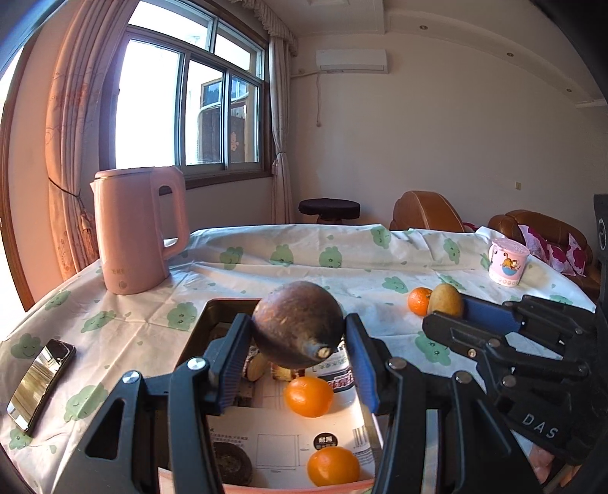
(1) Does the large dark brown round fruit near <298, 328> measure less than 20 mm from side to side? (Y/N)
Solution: N.
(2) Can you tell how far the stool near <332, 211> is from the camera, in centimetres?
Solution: About 206.4 cm.
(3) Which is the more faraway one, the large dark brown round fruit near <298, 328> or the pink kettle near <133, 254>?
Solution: The pink kettle.
